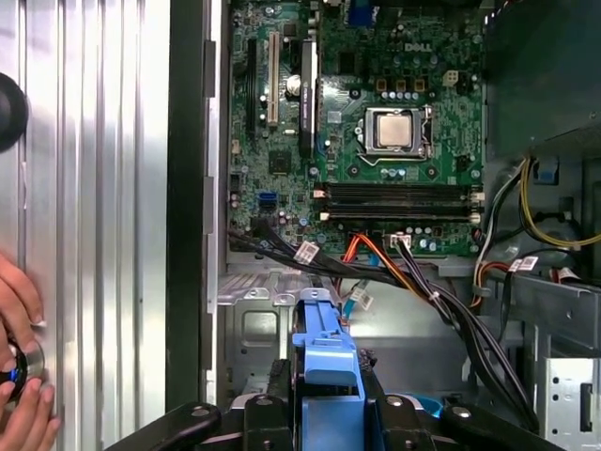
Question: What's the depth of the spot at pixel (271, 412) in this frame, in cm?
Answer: The spot at pixel (271, 412) sits about 9.9 cm away.

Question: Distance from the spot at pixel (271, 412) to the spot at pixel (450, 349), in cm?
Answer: About 32.9 cm, straight-line.

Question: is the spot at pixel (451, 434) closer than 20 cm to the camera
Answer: Yes.

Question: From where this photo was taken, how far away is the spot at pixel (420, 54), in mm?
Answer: I'd say 358 mm.

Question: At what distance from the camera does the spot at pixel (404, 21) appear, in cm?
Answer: 35.7 cm.

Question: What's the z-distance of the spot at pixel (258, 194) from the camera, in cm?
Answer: Its depth is about 35.4 cm.

